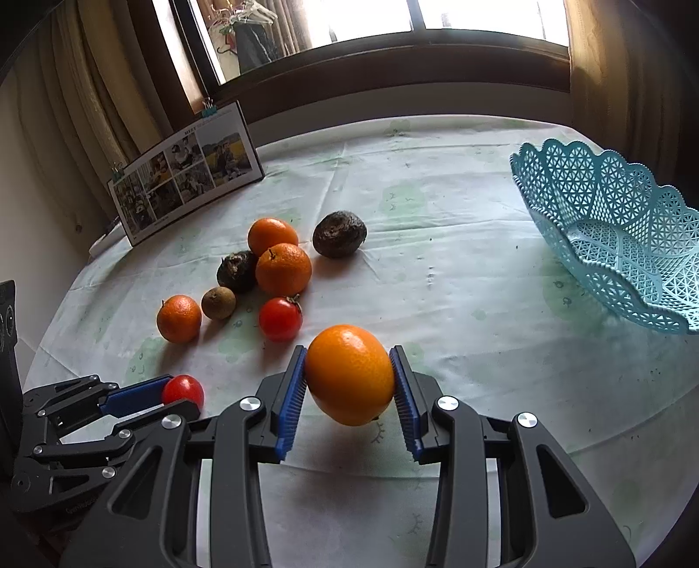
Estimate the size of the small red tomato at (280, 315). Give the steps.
True size: about 2.7 cm
Edge pixels: (280, 297), (280, 341)
Size in the image = 341 - 297 = 44 px
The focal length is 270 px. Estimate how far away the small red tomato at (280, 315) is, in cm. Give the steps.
Distance from the camera = focal length * true size / size in the image = 270 * 2.7 / 44 = 16.6 cm
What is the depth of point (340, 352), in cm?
10.0
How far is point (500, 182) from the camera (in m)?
0.230
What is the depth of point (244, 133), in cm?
35.1
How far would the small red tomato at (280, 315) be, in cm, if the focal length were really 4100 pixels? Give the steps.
Distance from the camera = focal length * true size / size in the image = 4100 * 2.7 / 44 = 251.6 cm
